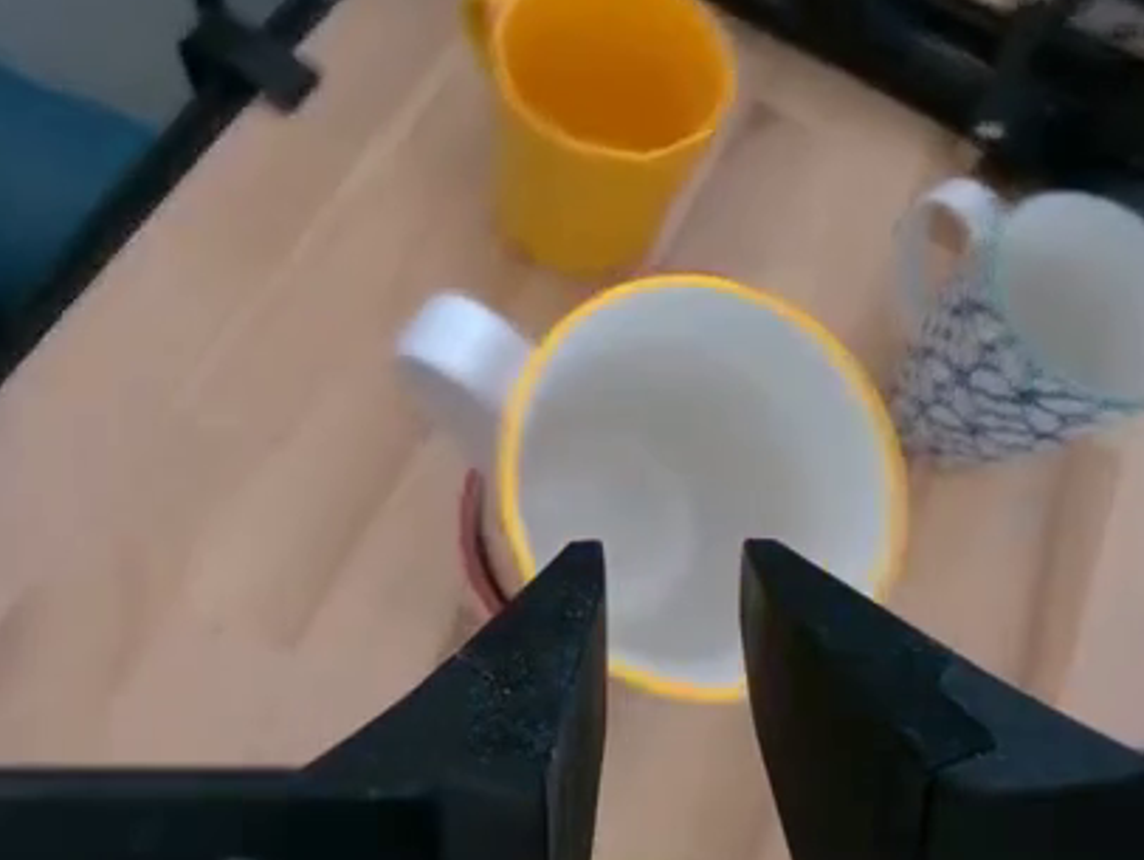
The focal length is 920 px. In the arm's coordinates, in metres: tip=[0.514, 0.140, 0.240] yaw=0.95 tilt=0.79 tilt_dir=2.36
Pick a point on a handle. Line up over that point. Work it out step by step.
Handle: at (962, 198)
Spot straight below the gripper: (511, 740)
Error right in the image ≈ 0.151 m
Error up in the image ≈ 0.183 m
Image right, in the arm's axes = (cos(yaw), sin(yaw)) = (cos(0.95), sin(0.95)) = (0.582, 0.813)
Image up, in the arm's axes = (-sin(yaw), cos(yaw)) = (-0.813, 0.582)
Move = error right × image right + error up × image up = 0.151 × (0.582, 0.813) + 0.183 × (-0.813, 0.582) = (-0.061, 0.229) m
Goal = tip + move = (0.514, 0.140) + (-0.061, 0.229) = (0.453, 0.369) m
Distance to move = √((-0.061)² + 0.229²) = 0.237 m
Lined up before moving (within 0.02 m)? 0.237 ≥ 0.02, so no
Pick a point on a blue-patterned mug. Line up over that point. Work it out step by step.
Blue-patterned mug: at (1069, 322)
Spot straight below the gripper: (511, 740)
Error right in the image ≈ 0.196 m
Error up in the image ≈ 0.142 m
Image right, in the arm's axes = (cos(yaw), sin(yaw)) = (cos(0.95), sin(0.95)) = (0.582, 0.813)
Image up, in the arm's axes = (-sin(yaw), cos(yaw)) = (-0.813, 0.582)
Move = error right × image right + error up × image up = 0.196 × (0.582, 0.813) + 0.142 × (-0.813, 0.582) = (-0.001, 0.242) m
Goal = tip + move = (0.514, 0.140) + (-0.001, 0.242) = (0.513, 0.382) m
Distance to move = √((-0.001)² + 0.242²) = 0.242 m
Lined up before moving (within 0.02 m)? 0.242 ≥ 0.02, so no
